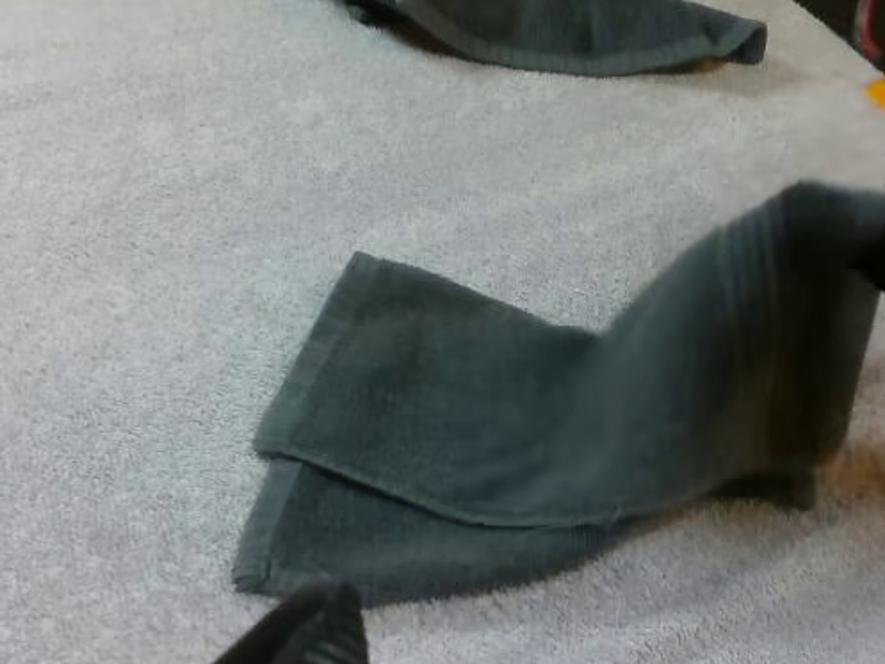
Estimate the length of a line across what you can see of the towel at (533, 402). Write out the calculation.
Real size ≈ 25.7 cm
Edges: (254, 448), (866, 349)
Apparent size = √((866 − 254)² + (448 − 349)²) = 620 px
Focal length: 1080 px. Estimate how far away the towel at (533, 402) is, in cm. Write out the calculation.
Depth = focal length × real size ÷ apparent size = 1080 × 25.7 ÷ 620 = 44.8 cm
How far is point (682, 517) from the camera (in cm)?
47.0
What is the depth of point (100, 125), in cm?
54.0
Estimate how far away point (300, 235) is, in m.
0.525
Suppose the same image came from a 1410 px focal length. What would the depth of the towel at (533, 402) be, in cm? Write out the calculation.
Depth = focal length × real size ÷ apparent size = 1410 × 25.7 ÷ 620 = 58.4 cm
